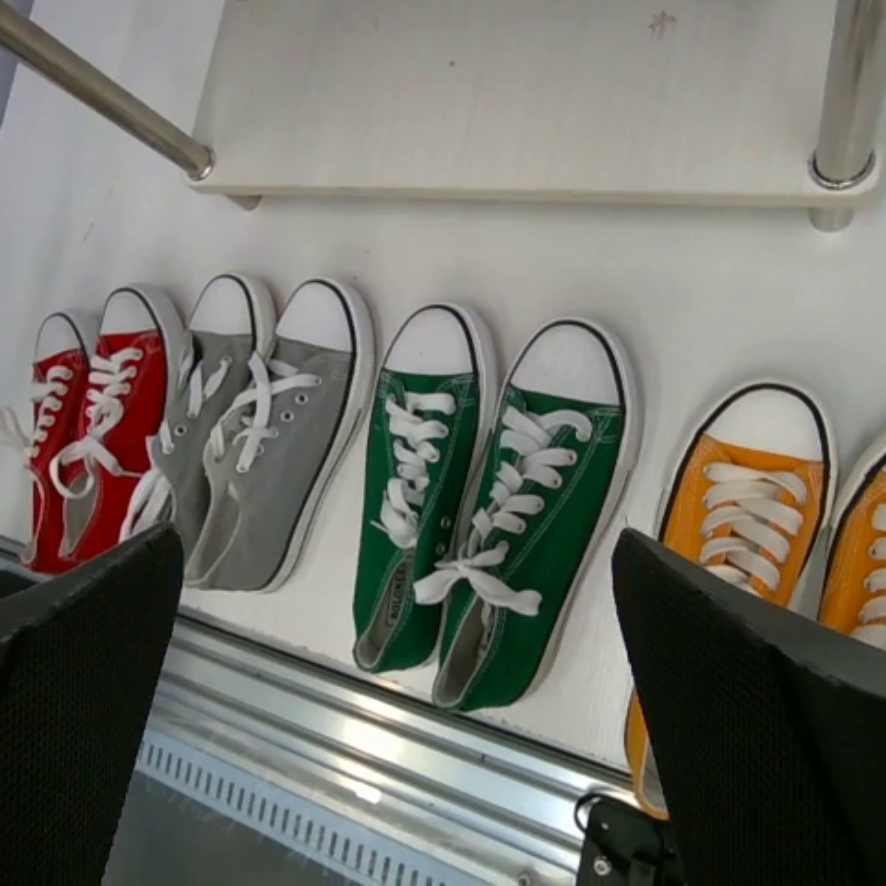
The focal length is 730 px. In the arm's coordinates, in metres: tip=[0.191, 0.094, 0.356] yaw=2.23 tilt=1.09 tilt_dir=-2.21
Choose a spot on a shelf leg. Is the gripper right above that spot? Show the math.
Shelf leg: pixel (851, 161)
Spot straight below the gripper: (650, 548)
Gap right in the image ~ 0.117 m
Gap up in the image ~ 0.192 m
Image right, in the arm's axes = (cos(yaw), sin(yaw)) = (cos(2.23), sin(2.23)) = (-0.612, 0.790)
Image up, in the arm's axes = (-sin(yaw), cos(yaw)) = (-0.790, -0.612)
Move = gap right * image right + gap up * image up = 0.117 * (-0.612, 0.790) + 0.192 * (-0.790, -0.612) = (-0.223, -0.025) m
New position = tip + move = (0.191, 0.094) + (-0.223, -0.025) = (-0.032, 0.069) m
Distance to move = sqrt((-0.223)**2 + (-0.025)**2) = 0.224 m
Lined up (within 0.02 m)? 0.224 >= 0.02, so no
